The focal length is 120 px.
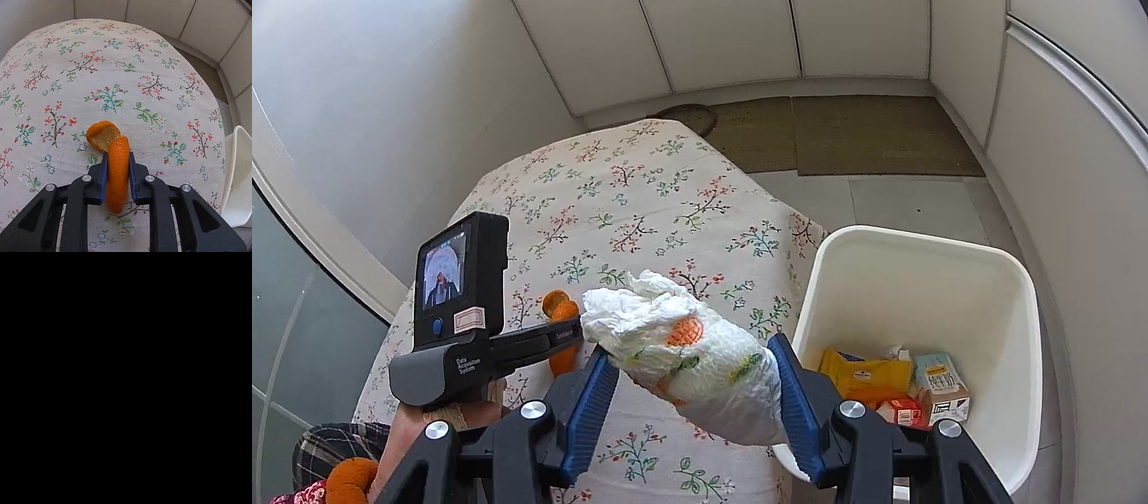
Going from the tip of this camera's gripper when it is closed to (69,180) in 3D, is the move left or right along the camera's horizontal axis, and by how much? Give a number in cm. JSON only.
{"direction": "left", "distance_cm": 5.4}

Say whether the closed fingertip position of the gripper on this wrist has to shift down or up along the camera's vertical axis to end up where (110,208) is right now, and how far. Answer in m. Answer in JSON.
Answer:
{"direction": "down", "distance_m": 0.048}

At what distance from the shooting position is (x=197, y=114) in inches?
6.65

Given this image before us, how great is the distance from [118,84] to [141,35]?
0.624ft

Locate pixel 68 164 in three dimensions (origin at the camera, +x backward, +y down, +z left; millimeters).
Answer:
(-116, 43, 63)

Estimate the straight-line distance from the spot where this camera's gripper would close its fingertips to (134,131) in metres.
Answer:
0.037

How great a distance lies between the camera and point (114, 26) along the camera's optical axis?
235 mm

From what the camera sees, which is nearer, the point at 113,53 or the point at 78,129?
the point at 78,129

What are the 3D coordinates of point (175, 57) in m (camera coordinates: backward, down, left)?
(-0.221, -0.155, -0.114)

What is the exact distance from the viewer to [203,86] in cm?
20.2

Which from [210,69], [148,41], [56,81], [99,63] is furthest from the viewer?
[210,69]

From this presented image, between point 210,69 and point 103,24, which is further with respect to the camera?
point 210,69

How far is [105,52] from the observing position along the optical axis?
184 millimetres

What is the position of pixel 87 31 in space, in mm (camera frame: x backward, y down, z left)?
(-207, -227, 88)

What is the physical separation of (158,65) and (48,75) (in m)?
0.196

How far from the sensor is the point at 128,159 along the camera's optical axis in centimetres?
10.6

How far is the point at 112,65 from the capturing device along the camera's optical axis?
0.178 m

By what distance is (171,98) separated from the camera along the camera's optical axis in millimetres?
170

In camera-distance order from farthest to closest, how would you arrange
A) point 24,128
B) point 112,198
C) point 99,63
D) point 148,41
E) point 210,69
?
point 210,69, point 148,41, point 99,63, point 24,128, point 112,198

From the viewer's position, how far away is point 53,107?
0.138 meters

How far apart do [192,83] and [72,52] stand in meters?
0.238

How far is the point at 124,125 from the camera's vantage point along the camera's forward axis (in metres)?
0.143

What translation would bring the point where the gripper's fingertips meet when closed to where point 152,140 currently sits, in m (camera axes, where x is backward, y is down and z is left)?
(-0.012, -0.018, -0.040)

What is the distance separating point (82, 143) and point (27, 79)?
16.5cm

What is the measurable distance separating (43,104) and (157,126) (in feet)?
0.521

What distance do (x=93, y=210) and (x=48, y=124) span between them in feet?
0.384

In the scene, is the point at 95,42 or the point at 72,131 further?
the point at 95,42
